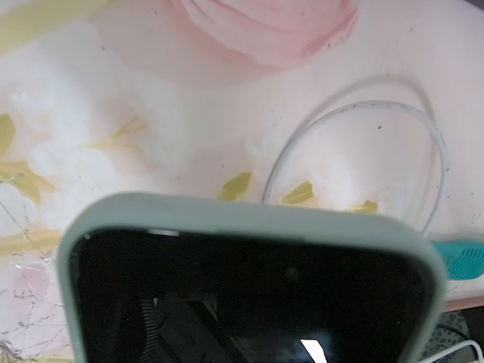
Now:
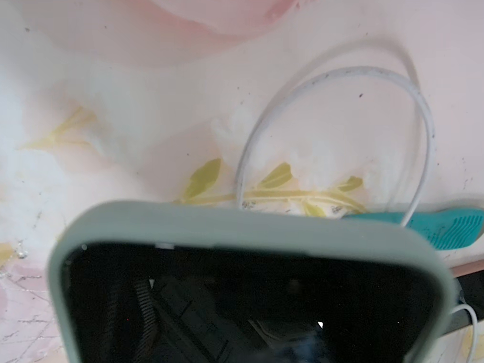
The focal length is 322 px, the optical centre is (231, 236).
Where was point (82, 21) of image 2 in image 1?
[148, 45]
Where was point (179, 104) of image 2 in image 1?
[220, 121]
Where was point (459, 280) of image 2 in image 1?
[464, 313]
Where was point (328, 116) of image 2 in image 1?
[349, 143]
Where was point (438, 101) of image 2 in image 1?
[450, 139]
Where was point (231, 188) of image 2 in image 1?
[258, 200]
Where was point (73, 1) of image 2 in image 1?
[143, 28]
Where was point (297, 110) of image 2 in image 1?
[322, 135]
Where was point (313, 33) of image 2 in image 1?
[341, 70]
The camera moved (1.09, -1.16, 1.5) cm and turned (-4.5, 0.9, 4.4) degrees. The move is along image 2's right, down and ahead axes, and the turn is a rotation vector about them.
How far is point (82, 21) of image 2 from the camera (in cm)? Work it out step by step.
Match in image 1: (148, 45)
Lens distortion: small, but non-square pixels can throw off triangulation
Estimated depth ≈ 12.3 cm
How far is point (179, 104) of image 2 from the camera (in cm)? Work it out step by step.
Match in image 1: (220, 121)
Lens distortion: small, but non-square pixels can throw off triangulation
Estimated depth ≈ 14.8 cm
